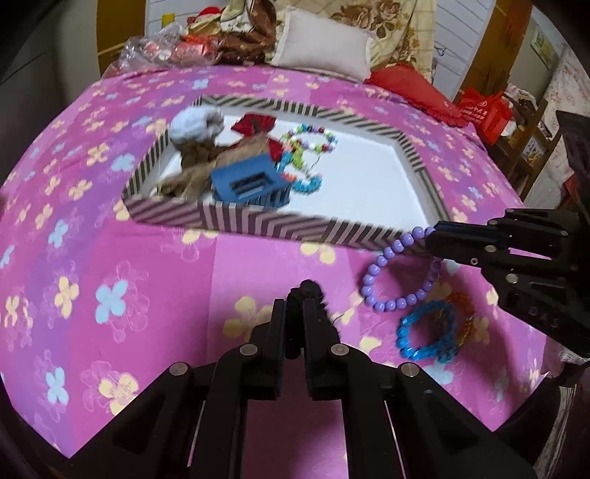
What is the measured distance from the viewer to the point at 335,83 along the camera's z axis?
0.493m

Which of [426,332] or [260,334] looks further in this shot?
[426,332]

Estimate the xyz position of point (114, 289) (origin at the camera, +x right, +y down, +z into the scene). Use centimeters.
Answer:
(-15.2, 3.5, 14.3)

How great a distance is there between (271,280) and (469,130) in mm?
914

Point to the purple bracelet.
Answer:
(381, 262)

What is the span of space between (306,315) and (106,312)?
163 mm

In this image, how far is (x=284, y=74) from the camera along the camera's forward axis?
0.488m

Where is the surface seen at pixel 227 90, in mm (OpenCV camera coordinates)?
(-142, -330, 377)

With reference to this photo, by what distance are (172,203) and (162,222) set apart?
34 millimetres

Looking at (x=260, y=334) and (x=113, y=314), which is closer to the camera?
(x=260, y=334)

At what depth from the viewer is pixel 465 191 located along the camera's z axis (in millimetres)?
332

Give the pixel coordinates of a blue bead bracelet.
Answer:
[424, 337]

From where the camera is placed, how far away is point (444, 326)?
0.171m

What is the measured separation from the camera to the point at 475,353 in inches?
6.47

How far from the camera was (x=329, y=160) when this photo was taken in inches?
10.81

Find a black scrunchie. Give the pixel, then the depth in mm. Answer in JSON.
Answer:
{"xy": [308, 289], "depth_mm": 146}

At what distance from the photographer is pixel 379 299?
0.184 m

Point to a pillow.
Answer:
[324, 48]

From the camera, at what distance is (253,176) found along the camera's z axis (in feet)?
0.654

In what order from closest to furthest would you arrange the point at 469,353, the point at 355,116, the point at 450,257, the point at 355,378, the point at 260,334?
the point at 355,378 → the point at 260,334 → the point at 450,257 → the point at 469,353 → the point at 355,116

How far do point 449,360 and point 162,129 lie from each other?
1.486 feet
